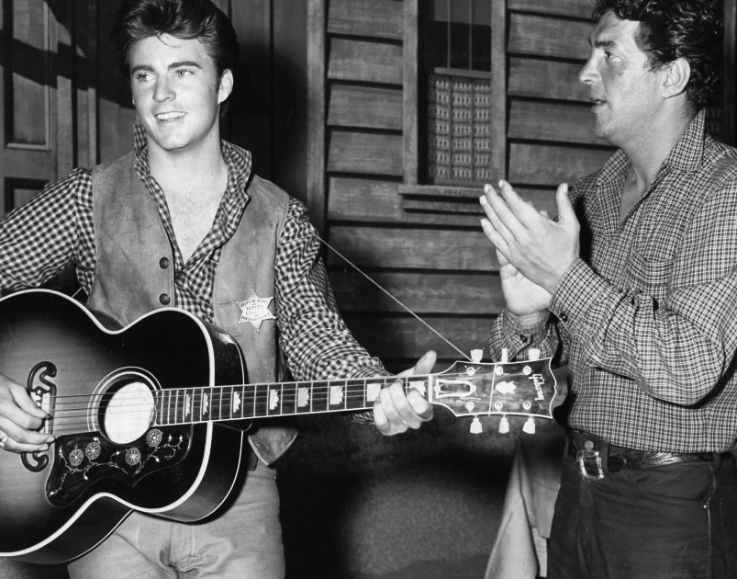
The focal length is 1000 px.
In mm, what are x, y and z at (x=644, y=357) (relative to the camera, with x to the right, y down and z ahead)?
(567, 140, 2052)

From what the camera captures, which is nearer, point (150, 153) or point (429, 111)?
point (150, 153)

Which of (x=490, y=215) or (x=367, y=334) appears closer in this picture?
(x=490, y=215)

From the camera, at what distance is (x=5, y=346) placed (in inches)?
101

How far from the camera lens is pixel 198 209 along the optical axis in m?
2.52

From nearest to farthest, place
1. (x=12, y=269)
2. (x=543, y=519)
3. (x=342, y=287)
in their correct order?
(x=12, y=269) < (x=543, y=519) < (x=342, y=287)

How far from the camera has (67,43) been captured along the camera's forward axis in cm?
520

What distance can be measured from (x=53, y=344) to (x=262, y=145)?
3.00m

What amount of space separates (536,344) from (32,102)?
3574 millimetres

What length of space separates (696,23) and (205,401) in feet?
5.26

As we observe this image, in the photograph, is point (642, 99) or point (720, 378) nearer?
point (720, 378)

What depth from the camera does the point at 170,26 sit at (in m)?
2.42

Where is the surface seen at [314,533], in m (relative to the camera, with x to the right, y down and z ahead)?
(-0.29, 1.31, 5.36)

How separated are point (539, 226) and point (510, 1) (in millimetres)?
4196

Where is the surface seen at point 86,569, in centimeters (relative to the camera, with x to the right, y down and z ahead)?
(-64, 63, 228)

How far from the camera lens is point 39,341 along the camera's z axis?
100 inches

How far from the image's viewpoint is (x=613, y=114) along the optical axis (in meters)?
2.66

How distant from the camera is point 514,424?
5.36m

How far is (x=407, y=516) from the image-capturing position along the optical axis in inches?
216

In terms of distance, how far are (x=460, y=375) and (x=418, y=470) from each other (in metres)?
3.46

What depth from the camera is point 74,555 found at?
2.30 metres

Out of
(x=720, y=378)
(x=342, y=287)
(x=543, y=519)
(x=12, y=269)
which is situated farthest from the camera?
(x=342, y=287)

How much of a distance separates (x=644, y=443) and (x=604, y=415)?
0.13 meters
